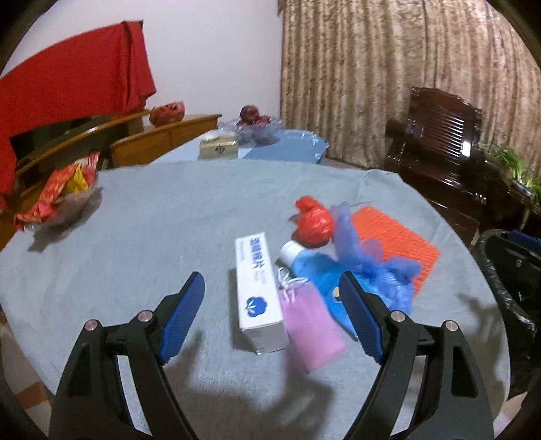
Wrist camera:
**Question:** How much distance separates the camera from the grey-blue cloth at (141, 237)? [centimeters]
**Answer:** It's about 29.6 centimeters away.

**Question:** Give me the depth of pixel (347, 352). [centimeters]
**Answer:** Its depth is about 15.5 centimeters.

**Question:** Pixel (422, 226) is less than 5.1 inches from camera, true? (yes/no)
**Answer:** no

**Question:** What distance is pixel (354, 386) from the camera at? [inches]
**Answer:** The depth is 5.0 inches.

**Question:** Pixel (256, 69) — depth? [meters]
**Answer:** The camera is 1.816 meters from pixel (256, 69).

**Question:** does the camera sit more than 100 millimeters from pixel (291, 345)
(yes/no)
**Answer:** yes

